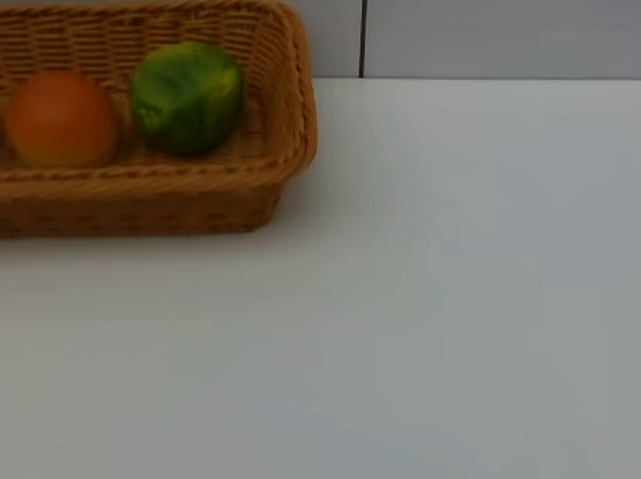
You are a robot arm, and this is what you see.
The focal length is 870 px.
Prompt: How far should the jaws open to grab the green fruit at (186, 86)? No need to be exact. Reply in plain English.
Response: The green fruit at (186, 86) measures 7 cm across.

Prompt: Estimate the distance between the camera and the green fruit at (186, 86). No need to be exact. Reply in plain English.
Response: Along the camera's viewing axis, the green fruit at (186, 86) is 51 cm out.

